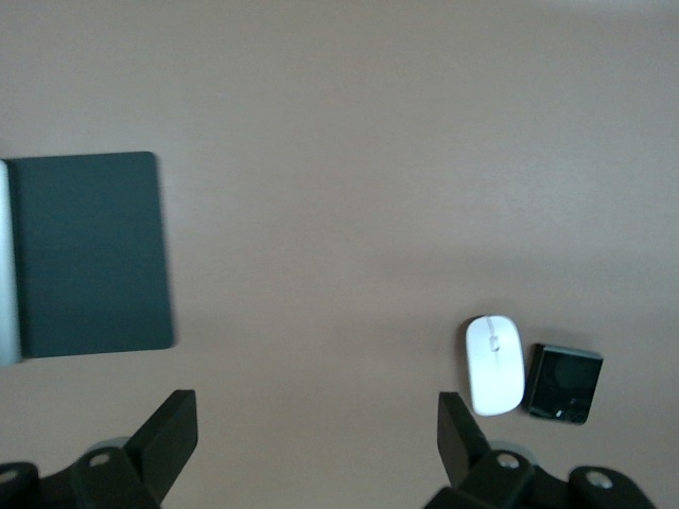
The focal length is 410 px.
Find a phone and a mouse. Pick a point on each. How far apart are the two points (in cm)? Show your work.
Phone: at (564, 383), depth ≈ 46.1 cm
Mouse: at (495, 364), depth ≈ 43.8 cm
Gap in the image plane ≈ 9.2 cm
Depth gap = 46.1 − 43.8 = 2.3 cm
Total distance = √(gap in the image plane² + depth gap²) = √(9.2² + 2.3²) = 9.5 cm
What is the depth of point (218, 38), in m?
0.413
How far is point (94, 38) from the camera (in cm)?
40.7
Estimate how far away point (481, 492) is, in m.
0.090
